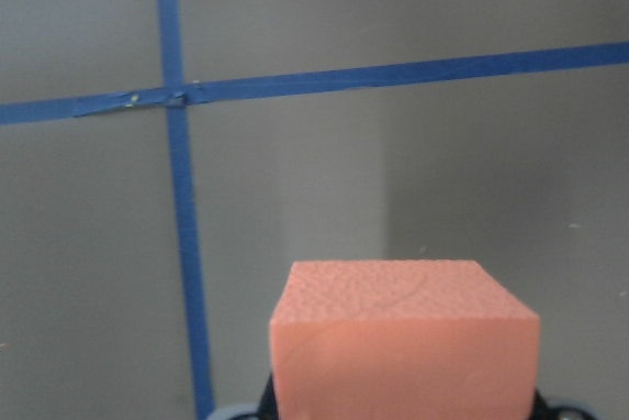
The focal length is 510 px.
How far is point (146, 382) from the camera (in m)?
0.249
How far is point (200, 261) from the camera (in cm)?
24.7
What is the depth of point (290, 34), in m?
0.244
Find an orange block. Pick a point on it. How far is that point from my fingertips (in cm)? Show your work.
Where the fingertips would meet: pixel (391, 371), depth: about 16.0 cm
Orange block: pixel (399, 355), depth: about 11.2 cm
Ahead = object depth - fingertip depth = 11.2 - 16.0 = -4.8 cm
Right of the fingertips: about -0.2 cm
Down from the fingertips: about -2.1 cm
Distance = sqrt(ahead^2 + right^2 + down^2) = sqrt((-4.8)^2 + (-0.2)^2 + (-2.1)^2) = 5.2 cm
